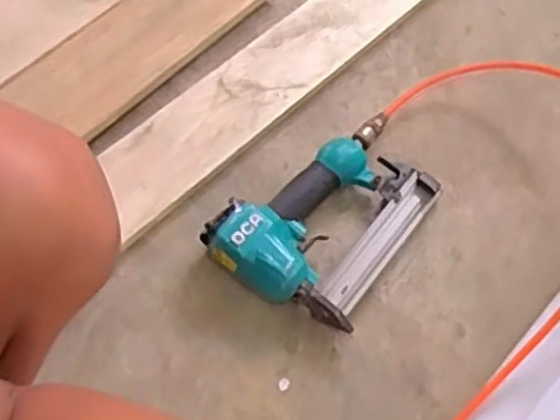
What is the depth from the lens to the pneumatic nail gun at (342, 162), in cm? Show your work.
Opposite edges: (384, 115), (264, 299)
True span across the view ~ 24.0 cm
Apparent span = sqrt((384 - 264)**2 + (299 - 115)**2) = 220 px
Focal length ~ 730 px
Depth = focal length * true span / apparent span = 730 * 24.0 / 220 = 79.6 cm
